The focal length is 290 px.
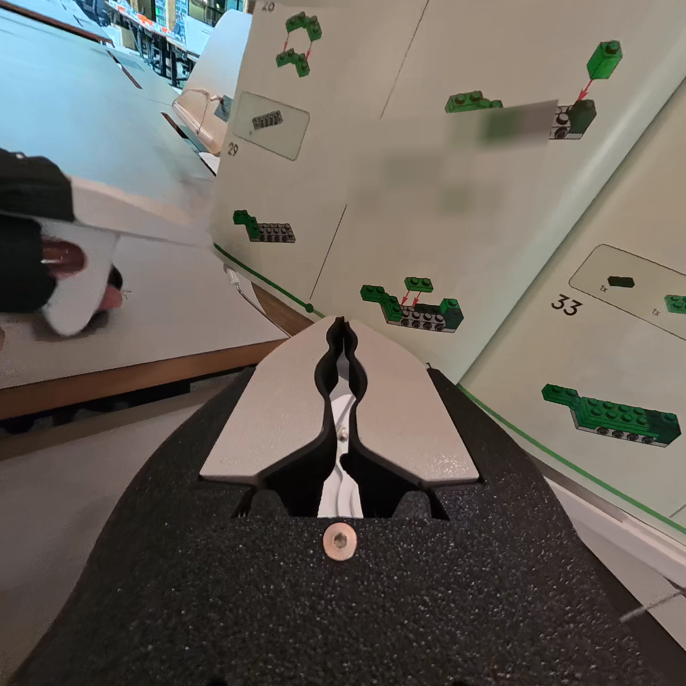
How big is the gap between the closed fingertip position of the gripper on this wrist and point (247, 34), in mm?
731

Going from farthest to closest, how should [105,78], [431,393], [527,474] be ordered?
[105,78] > [431,393] > [527,474]

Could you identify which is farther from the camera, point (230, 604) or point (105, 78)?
point (105, 78)

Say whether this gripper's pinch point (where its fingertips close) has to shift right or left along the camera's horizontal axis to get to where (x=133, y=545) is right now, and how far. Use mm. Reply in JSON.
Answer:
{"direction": "left", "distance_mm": 38}

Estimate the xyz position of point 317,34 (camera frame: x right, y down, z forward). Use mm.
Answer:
(-11, -135, 126)

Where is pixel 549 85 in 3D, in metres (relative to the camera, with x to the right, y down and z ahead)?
(0.069, -0.086, 0.096)

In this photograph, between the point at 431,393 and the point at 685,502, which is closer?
the point at 431,393

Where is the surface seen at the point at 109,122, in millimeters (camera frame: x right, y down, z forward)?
(-548, -518, 675)

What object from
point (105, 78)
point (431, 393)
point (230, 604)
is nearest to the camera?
point (230, 604)

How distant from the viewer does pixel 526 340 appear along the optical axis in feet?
0.413

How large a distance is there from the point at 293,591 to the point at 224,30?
3.015ft

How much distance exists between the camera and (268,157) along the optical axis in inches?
5.70

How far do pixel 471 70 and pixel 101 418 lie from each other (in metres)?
0.331

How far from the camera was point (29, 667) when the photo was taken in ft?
0.130

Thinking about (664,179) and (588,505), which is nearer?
(664,179)

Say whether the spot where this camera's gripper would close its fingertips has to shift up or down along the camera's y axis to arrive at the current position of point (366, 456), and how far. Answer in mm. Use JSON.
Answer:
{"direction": "down", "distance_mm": 37}

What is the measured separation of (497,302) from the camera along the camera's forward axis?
0.390ft

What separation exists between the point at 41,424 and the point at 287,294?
23.9cm

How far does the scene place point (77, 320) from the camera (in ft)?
0.384

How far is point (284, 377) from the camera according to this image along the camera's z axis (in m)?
0.091

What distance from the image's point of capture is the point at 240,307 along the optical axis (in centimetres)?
33.7

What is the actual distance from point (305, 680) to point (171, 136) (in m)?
1.024

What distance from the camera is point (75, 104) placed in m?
0.683

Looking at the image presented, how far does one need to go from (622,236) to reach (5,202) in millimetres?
209

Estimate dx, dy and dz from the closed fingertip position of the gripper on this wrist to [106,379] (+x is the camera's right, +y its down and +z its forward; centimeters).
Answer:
(-18.9, 3.9, 8.7)

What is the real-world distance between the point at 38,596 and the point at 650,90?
0.361 m

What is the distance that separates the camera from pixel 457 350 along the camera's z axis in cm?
12.6
